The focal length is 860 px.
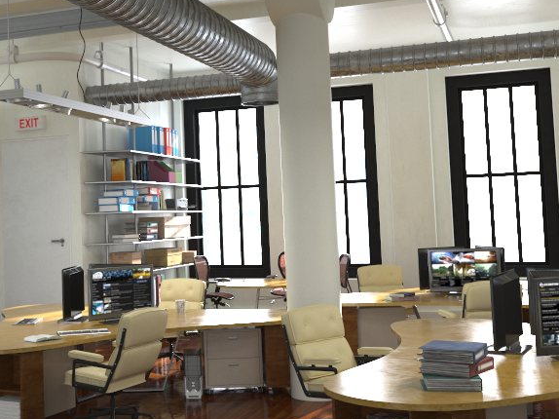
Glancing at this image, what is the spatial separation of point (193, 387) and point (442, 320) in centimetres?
245

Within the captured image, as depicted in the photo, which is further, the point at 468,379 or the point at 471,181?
the point at 471,181

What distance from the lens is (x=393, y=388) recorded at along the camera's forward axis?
520cm

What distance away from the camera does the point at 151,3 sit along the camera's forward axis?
263 inches

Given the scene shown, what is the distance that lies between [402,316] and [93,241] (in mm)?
4737

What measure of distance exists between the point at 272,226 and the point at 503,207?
8544mm

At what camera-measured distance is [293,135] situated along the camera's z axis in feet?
27.7

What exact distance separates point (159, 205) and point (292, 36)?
6052 mm

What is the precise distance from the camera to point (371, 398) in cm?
494

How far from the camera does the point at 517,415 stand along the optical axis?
547 cm

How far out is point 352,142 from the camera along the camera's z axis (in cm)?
2176

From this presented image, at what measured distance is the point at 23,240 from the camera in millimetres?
12508

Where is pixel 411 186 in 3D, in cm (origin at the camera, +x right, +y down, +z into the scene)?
(211, -39, 1452)

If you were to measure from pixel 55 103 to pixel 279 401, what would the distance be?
354 centimetres

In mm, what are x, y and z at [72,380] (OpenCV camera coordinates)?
(-1715, 1422, 7092)

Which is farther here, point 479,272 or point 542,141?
point 542,141

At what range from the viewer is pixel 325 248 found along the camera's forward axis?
27.6 feet

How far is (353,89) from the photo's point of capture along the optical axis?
1518 cm

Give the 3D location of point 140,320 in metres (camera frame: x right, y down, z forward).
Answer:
(-1.13, 0.90, 6.98)

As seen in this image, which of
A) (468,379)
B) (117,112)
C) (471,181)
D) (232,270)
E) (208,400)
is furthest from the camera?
(471,181)

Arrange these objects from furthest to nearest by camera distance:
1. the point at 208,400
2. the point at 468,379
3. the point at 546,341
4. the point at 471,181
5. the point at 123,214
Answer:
the point at 471,181 > the point at 123,214 > the point at 208,400 > the point at 546,341 > the point at 468,379

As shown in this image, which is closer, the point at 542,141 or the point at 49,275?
the point at 49,275

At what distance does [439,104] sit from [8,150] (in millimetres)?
7029
